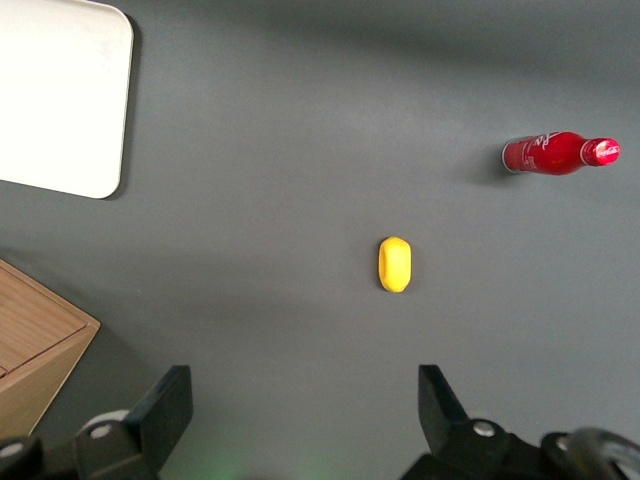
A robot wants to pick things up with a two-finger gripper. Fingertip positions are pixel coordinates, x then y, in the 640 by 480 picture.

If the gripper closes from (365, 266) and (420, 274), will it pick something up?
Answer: Yes

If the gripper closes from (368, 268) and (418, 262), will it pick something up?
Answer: Yes

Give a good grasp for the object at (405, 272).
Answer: [[371, 263], [415, 262]]

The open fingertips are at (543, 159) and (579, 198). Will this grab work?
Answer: No

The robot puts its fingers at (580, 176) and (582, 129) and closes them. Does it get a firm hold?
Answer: Yes

